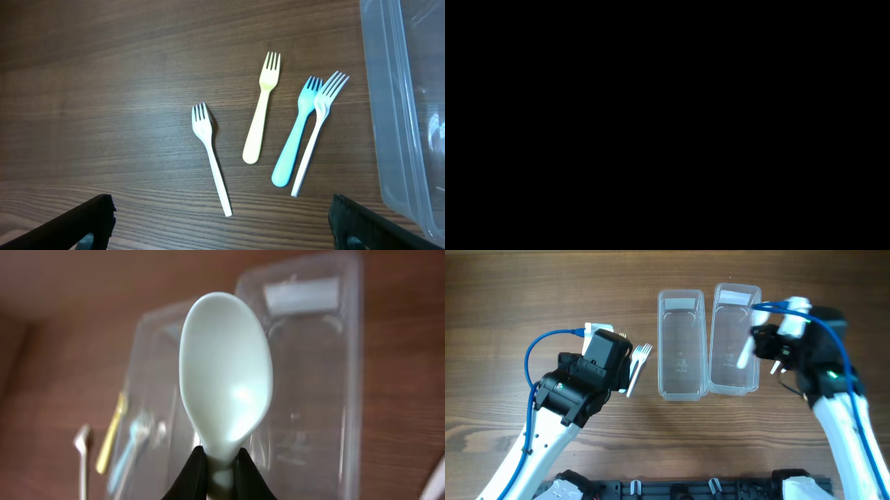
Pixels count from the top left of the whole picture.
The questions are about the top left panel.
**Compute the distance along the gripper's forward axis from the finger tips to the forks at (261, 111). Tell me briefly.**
Looking down the gripper's axis, the fingertips are behind the forks at (261, 111) by 22.3 centimetres.

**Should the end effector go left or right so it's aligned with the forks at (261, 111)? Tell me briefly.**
Measured against the claw, the forks at (261, 111) lies right.

